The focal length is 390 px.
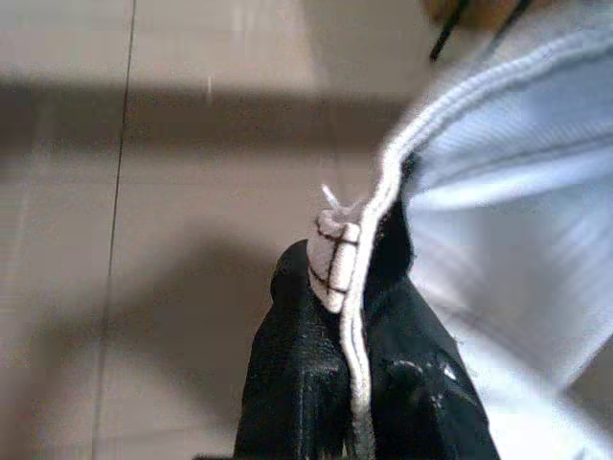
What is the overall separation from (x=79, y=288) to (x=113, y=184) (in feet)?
0.80

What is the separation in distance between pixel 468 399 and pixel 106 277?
0.88m

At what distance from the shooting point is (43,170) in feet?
2.85

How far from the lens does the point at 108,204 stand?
0.86 m

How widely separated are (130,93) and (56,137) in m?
0.20

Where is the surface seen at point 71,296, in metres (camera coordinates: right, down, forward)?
(-0.484, 0.139, 0.792)

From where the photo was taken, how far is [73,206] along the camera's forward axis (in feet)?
2.80

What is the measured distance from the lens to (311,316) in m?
0.06

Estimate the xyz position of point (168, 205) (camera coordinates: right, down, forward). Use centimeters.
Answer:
(-31.7, -5.4, 88.5)

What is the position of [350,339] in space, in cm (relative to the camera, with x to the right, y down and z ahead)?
(0.7, 1.7, 6.0)

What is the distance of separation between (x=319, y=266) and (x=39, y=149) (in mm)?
1040

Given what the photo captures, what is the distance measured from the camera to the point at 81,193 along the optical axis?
0.86 metres

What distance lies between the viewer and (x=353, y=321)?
6.1cm

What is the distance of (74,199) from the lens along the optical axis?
2.815 feet

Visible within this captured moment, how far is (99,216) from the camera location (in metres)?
0.85

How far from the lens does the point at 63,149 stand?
2.928 feet

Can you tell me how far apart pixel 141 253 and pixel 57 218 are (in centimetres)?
19.8
